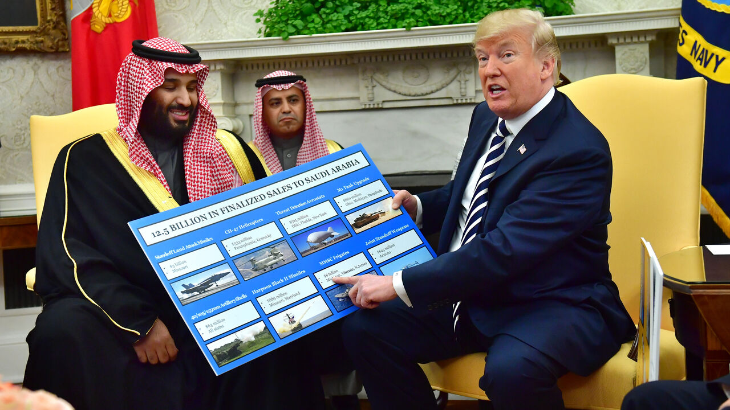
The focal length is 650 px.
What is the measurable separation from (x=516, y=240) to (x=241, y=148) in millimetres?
1376

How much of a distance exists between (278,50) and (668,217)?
284 centimetres

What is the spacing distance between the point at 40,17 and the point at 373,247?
345 centimetres

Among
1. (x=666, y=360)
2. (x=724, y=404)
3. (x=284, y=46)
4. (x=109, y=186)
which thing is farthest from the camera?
(x=284, y=46)

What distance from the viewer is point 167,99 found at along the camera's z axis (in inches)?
99.0

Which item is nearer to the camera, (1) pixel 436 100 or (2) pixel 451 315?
(2) pixel 451 315

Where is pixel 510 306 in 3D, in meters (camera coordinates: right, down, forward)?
(0.46, 0.32, 2.05)

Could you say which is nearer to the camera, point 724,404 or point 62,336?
point 724,404

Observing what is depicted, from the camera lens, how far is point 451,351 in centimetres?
214

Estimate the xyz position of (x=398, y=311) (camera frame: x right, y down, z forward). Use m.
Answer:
(0.11, 0.36, 2.20)

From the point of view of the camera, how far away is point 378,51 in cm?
447

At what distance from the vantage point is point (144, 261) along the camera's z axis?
2.35 m

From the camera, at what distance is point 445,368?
215 cm

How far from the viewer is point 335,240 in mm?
2209

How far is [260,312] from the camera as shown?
6.65 feet

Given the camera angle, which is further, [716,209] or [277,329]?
[716,209]

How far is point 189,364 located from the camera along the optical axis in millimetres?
2227

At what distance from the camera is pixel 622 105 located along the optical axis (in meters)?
2.59

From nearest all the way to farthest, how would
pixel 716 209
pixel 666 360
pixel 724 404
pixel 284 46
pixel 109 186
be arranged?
pixel 724 404
pixel 666 360
pixel 109 186
pixel 716 209
pixel 284 46

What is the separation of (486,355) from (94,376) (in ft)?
4.07

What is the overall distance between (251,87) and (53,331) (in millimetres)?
3005

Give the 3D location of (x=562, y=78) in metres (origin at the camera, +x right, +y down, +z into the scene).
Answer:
(1.00, -0.64, 3.30)

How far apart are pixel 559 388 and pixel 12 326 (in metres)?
3.82
